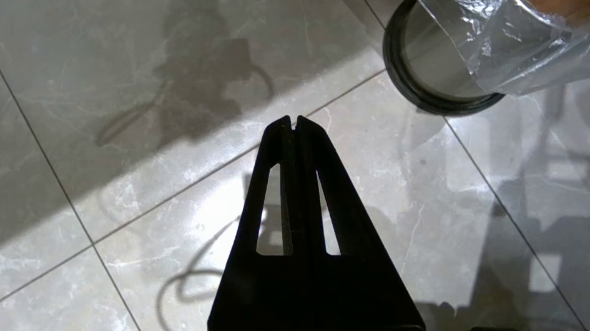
Prompt: distance camera the trash bin at 434,65
Options: 50 inches | 35 inches | 25 inches | 18 inches
Response: 25 inches

Prompt: Say the depth of point 301,76.
Options: 15 inches | 28 inches
Response: 28 inches

Prompt: How far into the scene is point 284,37, counting from the camera?
Options: 28 inches | 51 inches
Response: 28 inches

Prompt: What's the depth to point 212,189?
Options: 49 inches | 27 inches
Response: 27 inches

Prompt: Give an estimate of the distance between point 68,171 and point 50,308.
Options: 3 inches | 6 inches | 15 inches | 9 inches
Response: 9 inches

Prompt: At what distance from the camera does point 50,308 appear?
Options: 26 inches | 16 inches
Response: 26 inches

